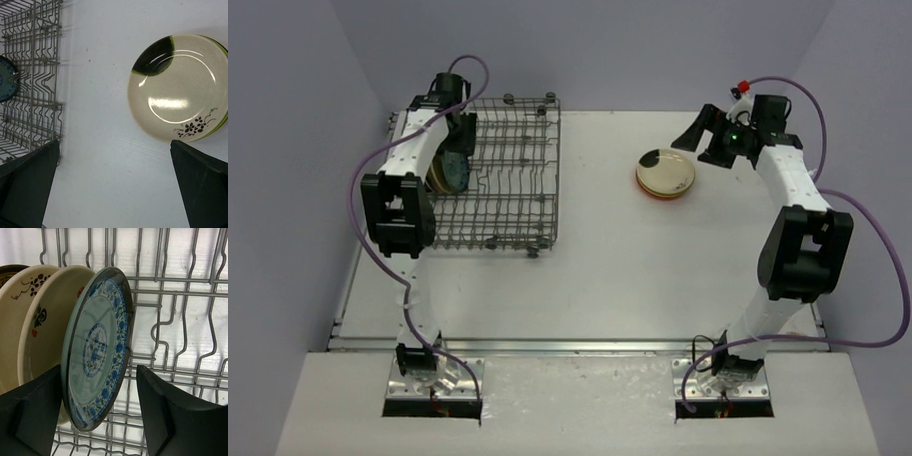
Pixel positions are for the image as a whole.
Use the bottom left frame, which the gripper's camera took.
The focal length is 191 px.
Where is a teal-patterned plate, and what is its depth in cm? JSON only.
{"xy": [97, 350], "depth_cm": 18.7}
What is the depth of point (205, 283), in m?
0.208
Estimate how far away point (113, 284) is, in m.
0.178
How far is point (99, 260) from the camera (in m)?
0.221
